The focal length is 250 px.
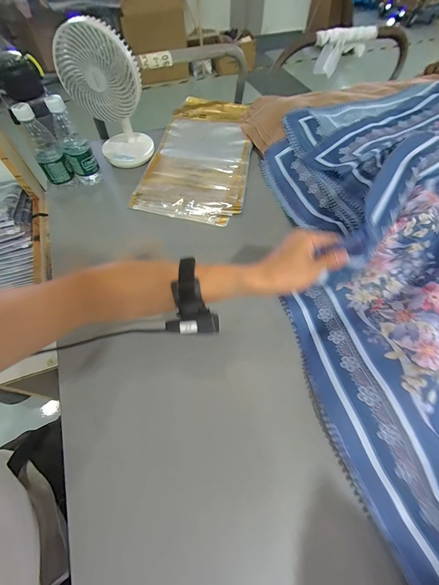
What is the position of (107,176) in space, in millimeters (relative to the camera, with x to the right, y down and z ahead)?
(-290, -298, 634)

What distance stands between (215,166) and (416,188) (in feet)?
1.402

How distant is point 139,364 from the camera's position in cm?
39.2

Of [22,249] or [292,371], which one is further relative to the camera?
[22,249]

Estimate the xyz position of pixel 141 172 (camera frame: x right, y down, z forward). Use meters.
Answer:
(-0.200, -0.307, 0.629)

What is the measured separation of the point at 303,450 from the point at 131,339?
0.314 m

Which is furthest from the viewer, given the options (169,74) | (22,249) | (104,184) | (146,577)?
(169,74)

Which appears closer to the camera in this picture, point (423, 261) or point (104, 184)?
point (423, 261)

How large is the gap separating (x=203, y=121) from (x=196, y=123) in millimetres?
23

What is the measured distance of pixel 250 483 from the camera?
0.365 metres

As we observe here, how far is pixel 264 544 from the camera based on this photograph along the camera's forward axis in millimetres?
317

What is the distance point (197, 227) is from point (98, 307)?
31.1 cm

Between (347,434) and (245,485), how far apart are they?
167 millimetres

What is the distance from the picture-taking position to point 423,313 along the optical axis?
1.149ft

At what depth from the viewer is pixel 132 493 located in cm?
35.6

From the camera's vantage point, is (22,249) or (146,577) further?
(22,249)

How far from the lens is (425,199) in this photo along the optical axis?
0.444 metres

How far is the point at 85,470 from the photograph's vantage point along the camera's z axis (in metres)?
0.351

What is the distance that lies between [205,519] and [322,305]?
373mm

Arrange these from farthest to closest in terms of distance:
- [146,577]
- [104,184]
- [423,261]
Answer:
[104,184]
[423,261]
[146,577]

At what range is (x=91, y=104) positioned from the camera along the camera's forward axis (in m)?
0.541

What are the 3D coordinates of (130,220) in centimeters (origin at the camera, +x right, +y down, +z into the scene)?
(-20.6, -16.8, 57.2)

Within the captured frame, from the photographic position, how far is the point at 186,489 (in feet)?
1.200
